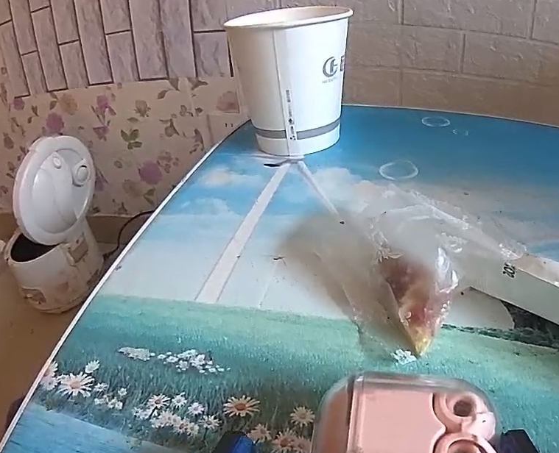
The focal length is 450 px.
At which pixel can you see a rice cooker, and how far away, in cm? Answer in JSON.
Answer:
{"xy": [52, 235], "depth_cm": 87.2}

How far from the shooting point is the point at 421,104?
71.1 cm

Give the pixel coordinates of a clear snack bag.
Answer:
(406, 272)

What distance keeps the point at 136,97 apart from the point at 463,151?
0.808 m

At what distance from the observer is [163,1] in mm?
755

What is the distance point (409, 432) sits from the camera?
0.282 feet

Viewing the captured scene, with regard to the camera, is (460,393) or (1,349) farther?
(1,349)

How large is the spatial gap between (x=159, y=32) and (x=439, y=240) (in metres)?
0.815

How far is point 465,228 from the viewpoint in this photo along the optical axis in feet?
0.484

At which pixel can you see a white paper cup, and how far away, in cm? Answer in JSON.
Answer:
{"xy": [292, 77], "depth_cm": 23.9}

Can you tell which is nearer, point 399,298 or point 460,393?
point 460,393

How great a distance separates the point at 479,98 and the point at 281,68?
1.782 feet

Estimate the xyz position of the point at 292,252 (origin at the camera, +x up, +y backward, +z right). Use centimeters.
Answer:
(-1.1, -19.3, 0.6)

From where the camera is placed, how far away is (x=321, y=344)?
0.488 feet

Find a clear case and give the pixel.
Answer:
(409, 448)

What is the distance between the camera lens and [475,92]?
661 millimetres

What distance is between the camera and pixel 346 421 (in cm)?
9.0

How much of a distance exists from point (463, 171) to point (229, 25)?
0.153 metres

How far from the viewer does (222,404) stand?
0.444ft

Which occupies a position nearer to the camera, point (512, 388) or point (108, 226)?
point (512, 388)

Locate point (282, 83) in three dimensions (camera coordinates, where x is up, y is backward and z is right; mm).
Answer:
(79, -242, -1)
